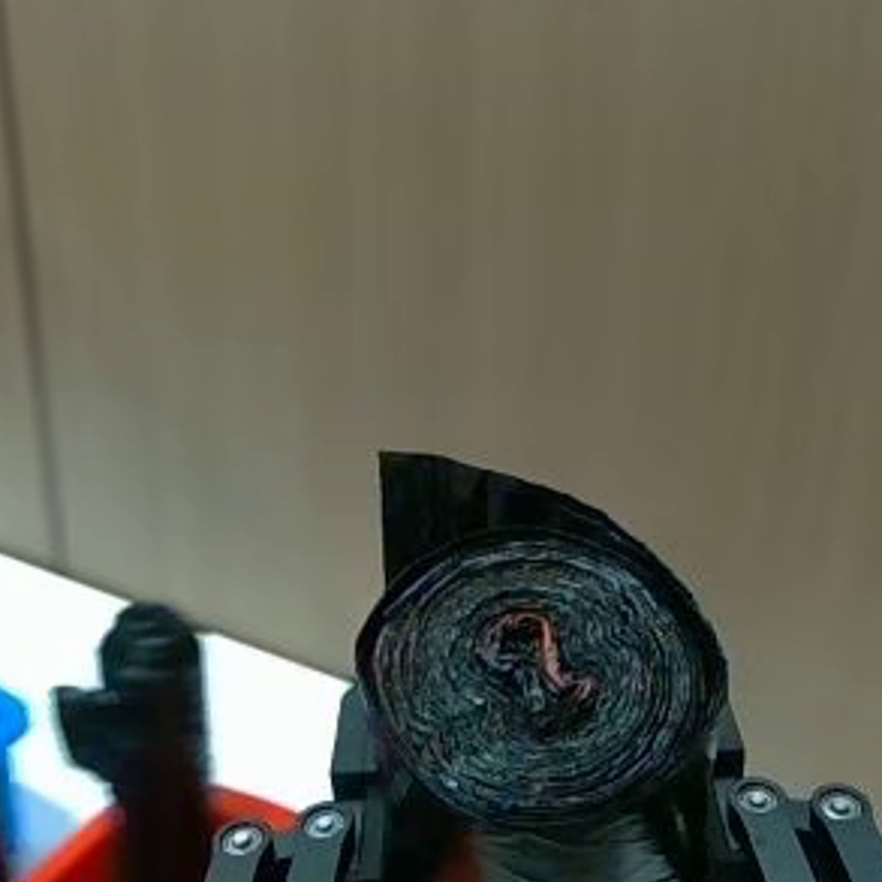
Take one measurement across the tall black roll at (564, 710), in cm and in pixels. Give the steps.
Actual size: about 3.7 cm
Opposite edges: (371, 710), (717, 710)
Apparent size = 717 - 371 = 346 px
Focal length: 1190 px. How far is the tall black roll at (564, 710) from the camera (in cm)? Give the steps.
Depth = focal length * actual size / apparent size = 1190 * 3.7 / 346 = 12.7 cm
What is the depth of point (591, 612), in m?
0.137
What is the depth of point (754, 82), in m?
0.442
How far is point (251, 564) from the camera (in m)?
0.645
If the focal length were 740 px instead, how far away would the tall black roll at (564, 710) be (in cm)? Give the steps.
Depth = focal length * actual size / apparent size = 740 * 3.7 / 346 = 7.9 cm
